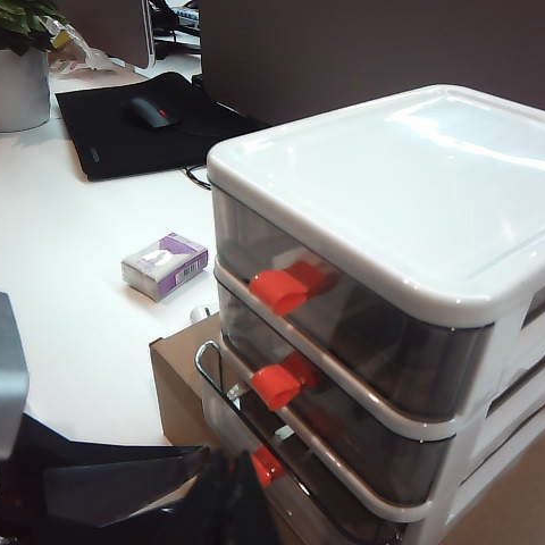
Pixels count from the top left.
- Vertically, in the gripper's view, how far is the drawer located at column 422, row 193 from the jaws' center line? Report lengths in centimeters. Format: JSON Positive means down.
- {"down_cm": -0.7}
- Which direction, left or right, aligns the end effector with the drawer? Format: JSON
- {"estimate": "right"}
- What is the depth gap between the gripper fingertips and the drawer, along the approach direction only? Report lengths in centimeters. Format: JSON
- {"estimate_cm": 11.5}
